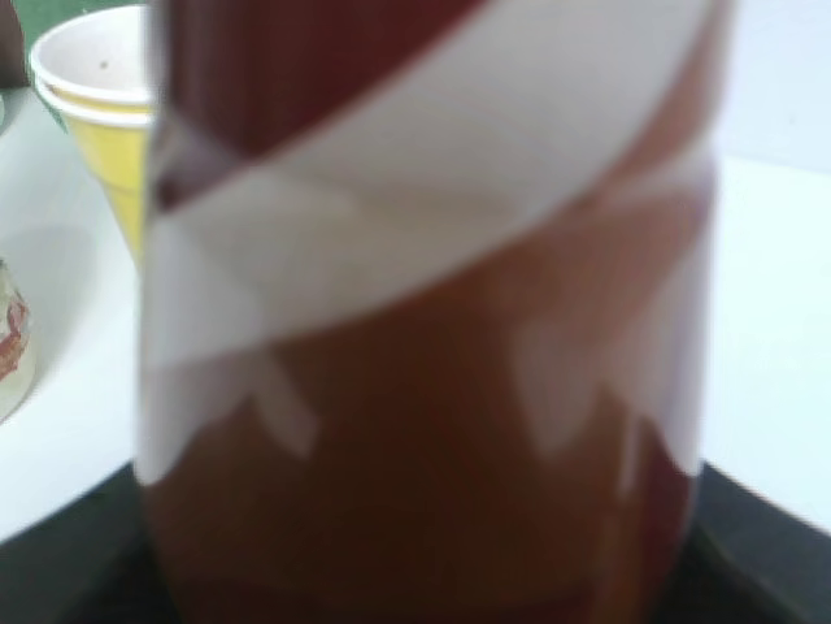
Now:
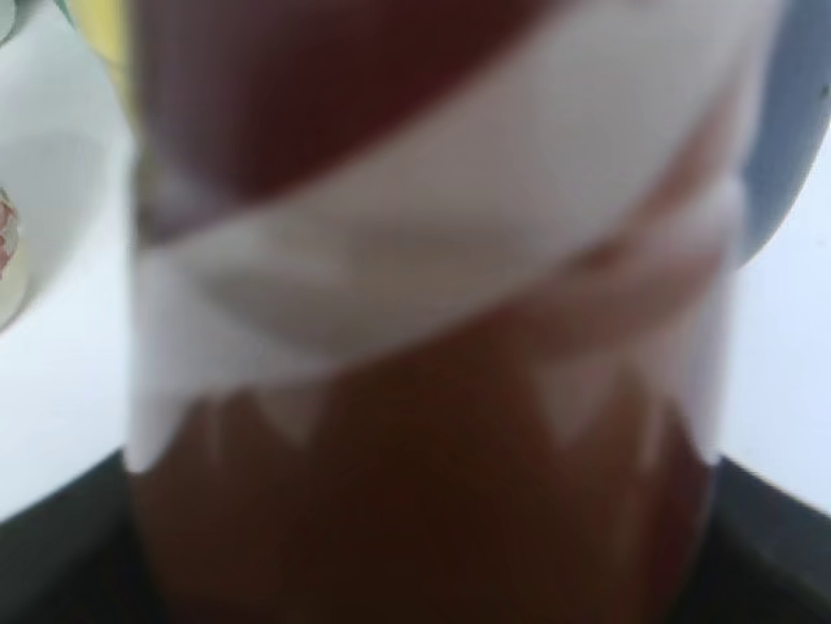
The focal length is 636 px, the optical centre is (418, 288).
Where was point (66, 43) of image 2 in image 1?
[54, 138]
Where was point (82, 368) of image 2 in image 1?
[87, 439]
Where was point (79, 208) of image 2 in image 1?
[76, 296]
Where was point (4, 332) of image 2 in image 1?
[18, 409]
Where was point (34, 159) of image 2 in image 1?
[33, 251]
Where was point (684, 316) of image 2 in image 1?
[583, 374]
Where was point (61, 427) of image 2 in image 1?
[72, 489]
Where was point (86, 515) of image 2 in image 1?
on the gripper
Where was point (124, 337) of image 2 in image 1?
[120, 410]
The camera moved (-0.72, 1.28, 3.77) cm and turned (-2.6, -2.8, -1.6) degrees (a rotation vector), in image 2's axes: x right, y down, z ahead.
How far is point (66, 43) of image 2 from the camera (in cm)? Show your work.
Same point in image 1: (54, 138)
Lens distortion: small
Without the rotation = (54, 138) rotated by (2.6, 2.8, 1.6) degrees = (95, 102)
Shift in y = 102 − 43 = 59 px
Pixels from centre = 102 − 288 = -186 px
Depth = (focal length × move down − pixels from centre × move ahead) ÷ shift = (636 × 1.28 − (-186) × 3.77) ÷ 59 = (814.08 − (-701.22)) ÷ 59 = 1515.3 ÷ 59 = 25.7 cm
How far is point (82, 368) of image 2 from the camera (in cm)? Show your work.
Same point in image 1: (87, 439)
Lens distortion: small
Without the rotation = (87, 439) rotated by (2.6, 2.8, 1.6) degrees = (125, 397)
Shift in x = 125 − 82 = 43 px
Pixels from centre = 125 − 418 = -293 px
Depth = (focal length × move right − pixels from centre × move ahead) ÷ shift = (636 × (-0.72) − (-293) × 3.77) ÷ 43 = (-457.92 − (-1104.61)) ÷ 43 = 646.69 ÷ 43 = 15.0 cm
